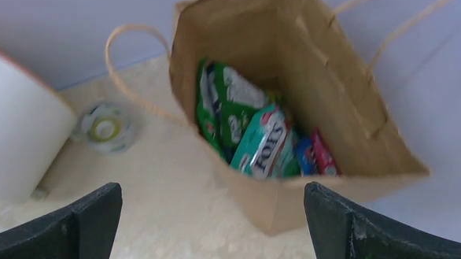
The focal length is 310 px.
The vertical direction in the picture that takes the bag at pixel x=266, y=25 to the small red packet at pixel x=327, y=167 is down.
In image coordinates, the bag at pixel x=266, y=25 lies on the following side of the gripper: right.
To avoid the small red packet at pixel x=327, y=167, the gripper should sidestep left.
